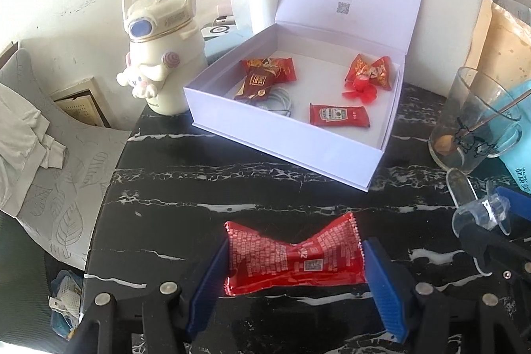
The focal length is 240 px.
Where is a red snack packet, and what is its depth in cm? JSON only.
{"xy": [321, 115], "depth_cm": 28.0}
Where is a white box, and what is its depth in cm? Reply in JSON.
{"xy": [383, 13], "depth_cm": 28.4}
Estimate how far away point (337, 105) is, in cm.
30.6
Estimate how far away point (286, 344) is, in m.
0.153
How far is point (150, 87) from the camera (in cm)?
22.1
